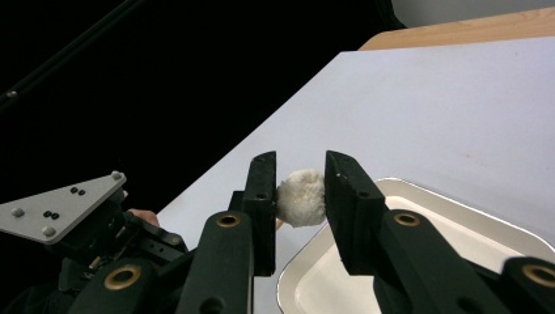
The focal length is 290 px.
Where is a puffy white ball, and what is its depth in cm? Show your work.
Position in the image: (301, 204)
Endpoints: (299, 170), (302, 225)
Span in pixels = √((302 - 299)² + (225 - 170)²) = 55 px
Physical span ≈ 1.8 cm
Depth = focal length · physical span / span in pixels = 290 · 1.8 / 55 = 9.5 cm
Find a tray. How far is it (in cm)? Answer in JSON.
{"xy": [318, 289], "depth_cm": 23.6}
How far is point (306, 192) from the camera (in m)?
0.09
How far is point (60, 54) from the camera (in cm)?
94.8
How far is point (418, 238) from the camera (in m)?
0.06
